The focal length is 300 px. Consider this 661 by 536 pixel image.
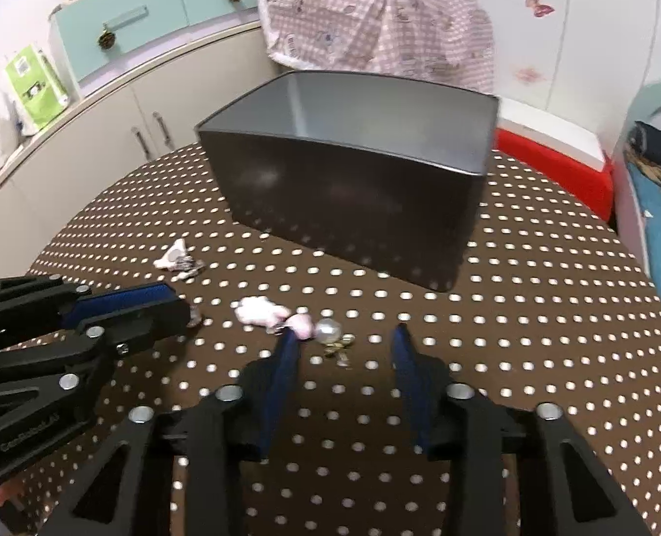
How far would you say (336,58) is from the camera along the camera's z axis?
644 mm

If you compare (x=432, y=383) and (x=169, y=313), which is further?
(x=169, y=313)

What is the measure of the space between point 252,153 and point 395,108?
0.075 metres

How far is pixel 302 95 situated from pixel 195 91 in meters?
0.750

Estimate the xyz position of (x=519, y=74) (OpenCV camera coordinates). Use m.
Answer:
(0.825, -0.856, 0.931)

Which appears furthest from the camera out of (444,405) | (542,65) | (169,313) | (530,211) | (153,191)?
(542,65)

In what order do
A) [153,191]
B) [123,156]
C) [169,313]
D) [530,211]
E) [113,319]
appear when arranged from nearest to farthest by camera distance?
[113,319]
[169,313]
[530,211]
[153,191]
[123,156]

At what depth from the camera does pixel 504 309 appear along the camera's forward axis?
0.425 ft

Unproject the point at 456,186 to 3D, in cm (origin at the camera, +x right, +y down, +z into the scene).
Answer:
(4.2, -2.7, 9.3)

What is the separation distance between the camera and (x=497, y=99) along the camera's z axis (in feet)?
0.424

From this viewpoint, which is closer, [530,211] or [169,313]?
[169,313]

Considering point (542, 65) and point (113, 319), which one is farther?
point (542, 65)

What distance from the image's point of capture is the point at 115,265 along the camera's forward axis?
0.181m

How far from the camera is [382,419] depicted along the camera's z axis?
4.25 inches

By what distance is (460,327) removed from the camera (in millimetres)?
128

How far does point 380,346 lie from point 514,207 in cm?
13.3

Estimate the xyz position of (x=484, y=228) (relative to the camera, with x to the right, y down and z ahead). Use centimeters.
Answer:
(9.1, -2.3, 16.2)

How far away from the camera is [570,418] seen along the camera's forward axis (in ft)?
0.296

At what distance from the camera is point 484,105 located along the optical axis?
0.135 metres

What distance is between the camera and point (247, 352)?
133mm

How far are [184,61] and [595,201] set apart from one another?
4.754 feet

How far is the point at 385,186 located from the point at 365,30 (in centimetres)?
70.5

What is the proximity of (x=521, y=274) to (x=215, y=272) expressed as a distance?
170 mm
